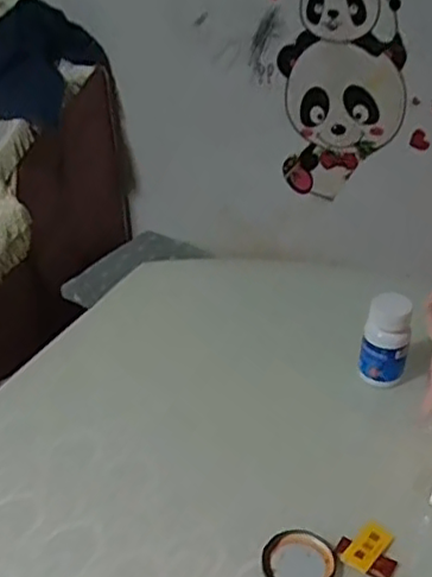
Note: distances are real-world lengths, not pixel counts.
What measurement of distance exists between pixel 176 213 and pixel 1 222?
0.519 meters

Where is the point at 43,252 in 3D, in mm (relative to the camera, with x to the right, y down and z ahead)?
(-450, -93, 1861)

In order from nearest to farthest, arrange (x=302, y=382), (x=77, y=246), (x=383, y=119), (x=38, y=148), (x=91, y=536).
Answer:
(x=91, y=536) < (x=302, y=382) < (x=383, y=119) < (x=38, y=148) < (x=77, y=246)

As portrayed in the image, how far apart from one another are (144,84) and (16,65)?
313 millimetres

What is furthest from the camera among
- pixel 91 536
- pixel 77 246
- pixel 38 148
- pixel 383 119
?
pixel 77 246

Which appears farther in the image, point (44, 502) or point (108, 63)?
point (108, 63)

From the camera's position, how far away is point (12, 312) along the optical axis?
167.2 cm

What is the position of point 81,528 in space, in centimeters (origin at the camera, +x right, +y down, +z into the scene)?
(-12.8, 22.7, 65.3)

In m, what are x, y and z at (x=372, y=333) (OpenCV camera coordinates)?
(0.174, 0.050, 0.773)

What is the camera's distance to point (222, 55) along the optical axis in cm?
164.7

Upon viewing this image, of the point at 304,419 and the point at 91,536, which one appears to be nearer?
the point at 91,536

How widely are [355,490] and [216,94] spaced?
3.972 ft

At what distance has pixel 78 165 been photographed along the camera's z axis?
1.852 meters

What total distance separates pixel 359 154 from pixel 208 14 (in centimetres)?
45.7

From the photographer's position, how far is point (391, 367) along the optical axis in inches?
30.53

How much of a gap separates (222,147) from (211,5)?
0.325 m

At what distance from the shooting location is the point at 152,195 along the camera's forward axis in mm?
1963

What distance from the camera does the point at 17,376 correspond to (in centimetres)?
85.2

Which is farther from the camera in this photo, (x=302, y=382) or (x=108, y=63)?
(x=108, y=63)

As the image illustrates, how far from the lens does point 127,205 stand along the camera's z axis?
200.0cm

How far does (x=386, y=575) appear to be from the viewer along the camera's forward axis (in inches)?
23.61

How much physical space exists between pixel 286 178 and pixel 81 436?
111.5cm

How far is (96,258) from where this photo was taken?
193.4 cm
